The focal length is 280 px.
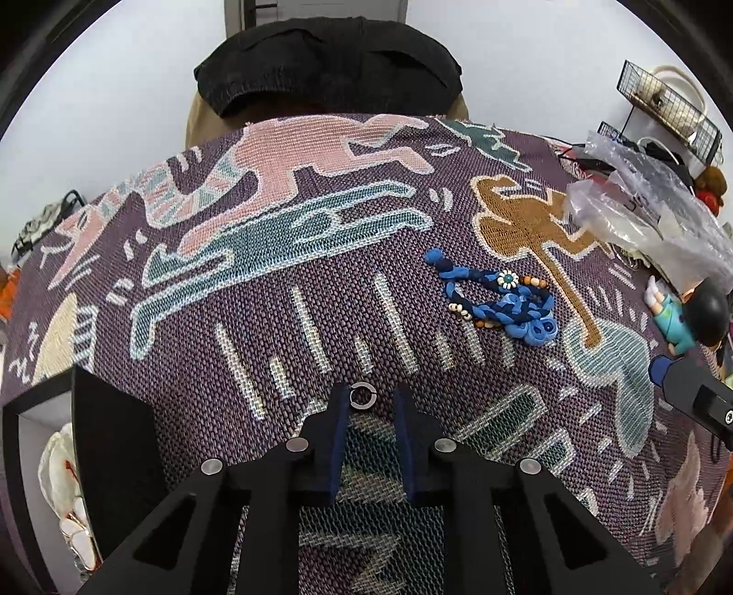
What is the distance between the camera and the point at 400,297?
15.9 centimetres

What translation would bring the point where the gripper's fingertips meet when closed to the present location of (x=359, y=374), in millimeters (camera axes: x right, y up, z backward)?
(-4, 8, -4)

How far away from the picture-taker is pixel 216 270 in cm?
16.2

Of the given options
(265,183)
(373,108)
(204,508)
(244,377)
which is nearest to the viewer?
(204,508)

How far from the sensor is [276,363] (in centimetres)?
13.4

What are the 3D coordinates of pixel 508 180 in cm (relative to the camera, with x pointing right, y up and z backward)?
(14.6, 14.5, -24.4)

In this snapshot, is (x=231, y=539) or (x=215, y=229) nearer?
(x=231, y=539)

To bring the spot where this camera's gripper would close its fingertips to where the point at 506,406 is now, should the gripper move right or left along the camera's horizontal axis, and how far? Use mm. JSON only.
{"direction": "right", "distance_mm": 71}

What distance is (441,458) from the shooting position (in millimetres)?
72

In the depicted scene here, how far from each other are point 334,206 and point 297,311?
0.094m

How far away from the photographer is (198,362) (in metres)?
0.131

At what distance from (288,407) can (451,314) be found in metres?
0.100

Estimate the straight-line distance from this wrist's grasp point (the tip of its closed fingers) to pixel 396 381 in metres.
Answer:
0.014

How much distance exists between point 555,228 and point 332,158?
220mm

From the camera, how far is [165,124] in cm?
57.1

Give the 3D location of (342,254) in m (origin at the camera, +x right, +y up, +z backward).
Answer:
(-0.017, 0.040, -0.173)

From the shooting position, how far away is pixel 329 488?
0.215ft

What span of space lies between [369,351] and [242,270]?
0.310 feet

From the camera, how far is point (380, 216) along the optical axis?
0.635ft

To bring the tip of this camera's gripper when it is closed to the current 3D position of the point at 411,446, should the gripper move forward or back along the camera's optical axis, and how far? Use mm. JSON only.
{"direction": "back", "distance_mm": 50}

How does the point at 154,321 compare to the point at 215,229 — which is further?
the point at 215,229

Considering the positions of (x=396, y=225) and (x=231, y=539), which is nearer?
(x=231, y=539)

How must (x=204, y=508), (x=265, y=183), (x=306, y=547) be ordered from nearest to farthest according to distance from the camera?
(x=204, y=508), (x=306, y=547), (x=265, y=183)

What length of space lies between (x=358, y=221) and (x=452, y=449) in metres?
0.160

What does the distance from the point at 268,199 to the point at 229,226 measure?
0.127 ft

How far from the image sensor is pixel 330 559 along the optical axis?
88mm

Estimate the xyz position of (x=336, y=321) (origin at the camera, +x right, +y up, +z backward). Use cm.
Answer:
(-1.7, -0.2, -14.8)
